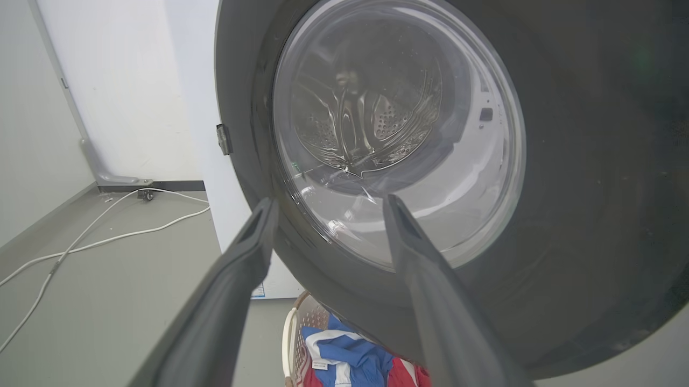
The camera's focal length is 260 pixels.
Given the surface at (190,216) and the surface at (354,354), the farther one from the lens is the surface at (190,216).
A straight line from the surface at (119,293) to the surface at (190,216) would be 0.352 meters long.
The camera's distance to the surface at (128,171) comes out to 1.081 meters.
Given the surface at (119,293) and the surface at (173,208), the farther one from the lens is the surface at (173,208).
The surface at (89,215) appears at a camera distance of 0.983 meters.
Looking through the camera, the surface at (141,101) is about 0.939 meters away.
